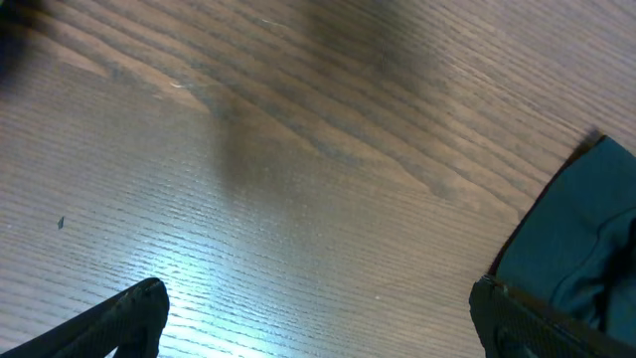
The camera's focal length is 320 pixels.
1. How far apart sideways are the gripper tips and the fabric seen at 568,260, and in what direction?
Looks like 0.201m to the right.
2. Approach-axis distance from fingertips to the fabric, please.
Roughly 0.133m.
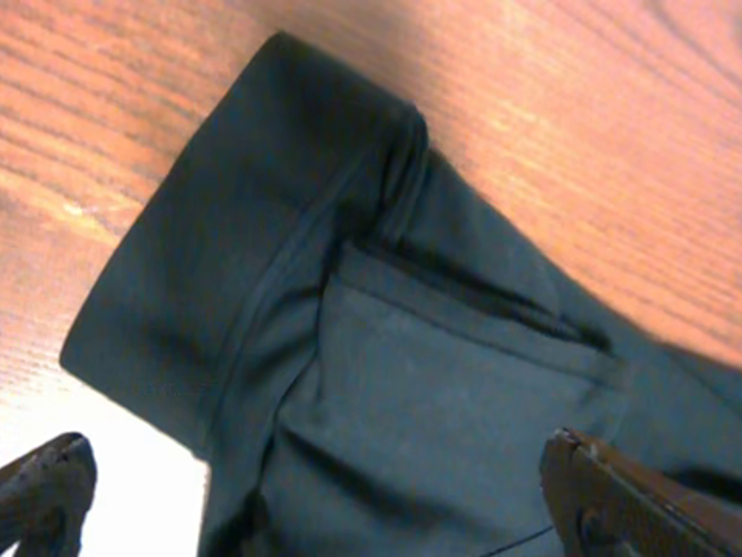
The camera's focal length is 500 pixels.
3. How far apart sideways are the gripper tips and the black fabric seen at 333,324, and in what direction?
Looks like 0.006m to the right.
4. Approach-axis distance from fingertips to the black fabric seen at 333,324, please.
Roughly 0.130m.
